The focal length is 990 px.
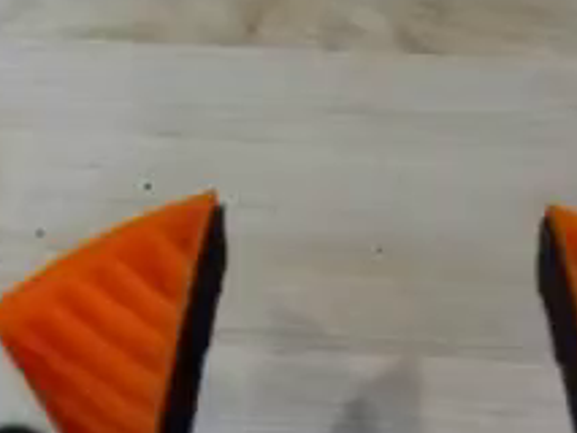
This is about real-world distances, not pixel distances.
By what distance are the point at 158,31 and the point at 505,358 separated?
0.216 m

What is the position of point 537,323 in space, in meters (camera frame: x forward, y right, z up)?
(0.400, 0.102, -0.044)

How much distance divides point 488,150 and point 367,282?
0.261 feet

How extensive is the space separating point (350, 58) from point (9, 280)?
0.177 m

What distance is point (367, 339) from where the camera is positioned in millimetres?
406

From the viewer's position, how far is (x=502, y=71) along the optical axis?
1.436 feet

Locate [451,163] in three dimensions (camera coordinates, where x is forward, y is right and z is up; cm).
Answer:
(42.6, 7.1, 2.3)

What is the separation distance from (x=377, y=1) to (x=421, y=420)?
0.629 ft

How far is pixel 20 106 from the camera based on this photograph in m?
0.457

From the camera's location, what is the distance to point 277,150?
1.434 feet

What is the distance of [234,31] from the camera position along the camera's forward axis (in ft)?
1.503

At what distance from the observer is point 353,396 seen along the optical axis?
1.310ft

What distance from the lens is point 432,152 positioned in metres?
0.429

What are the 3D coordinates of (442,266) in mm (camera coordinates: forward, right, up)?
(412, 65, -21)

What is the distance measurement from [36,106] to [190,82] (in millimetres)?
70

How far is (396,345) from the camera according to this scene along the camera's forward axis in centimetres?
40.4

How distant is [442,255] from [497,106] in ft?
0.239

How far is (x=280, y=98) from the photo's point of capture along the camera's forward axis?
44.5cm
